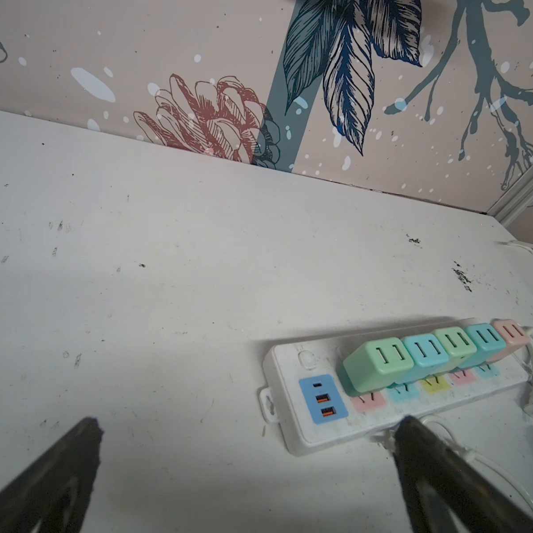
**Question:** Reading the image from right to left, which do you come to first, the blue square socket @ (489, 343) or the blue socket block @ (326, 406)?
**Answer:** The blue square socket

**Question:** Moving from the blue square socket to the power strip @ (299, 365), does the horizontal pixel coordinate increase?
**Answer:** No

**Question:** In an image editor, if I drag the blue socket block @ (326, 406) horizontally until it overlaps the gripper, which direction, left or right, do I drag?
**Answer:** Left

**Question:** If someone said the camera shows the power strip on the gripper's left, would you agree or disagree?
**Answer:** Disagree

